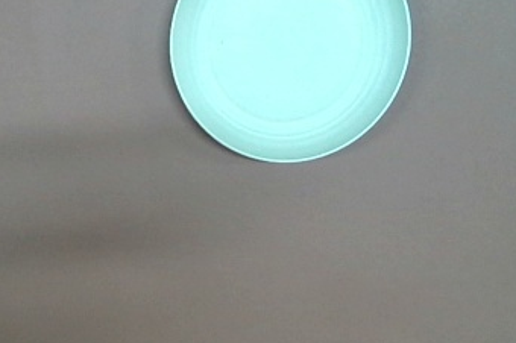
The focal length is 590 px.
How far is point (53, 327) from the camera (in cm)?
64.7
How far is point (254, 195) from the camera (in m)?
0.605
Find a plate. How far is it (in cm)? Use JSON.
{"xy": [292, 34], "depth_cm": 56.3}
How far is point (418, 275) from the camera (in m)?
0.617
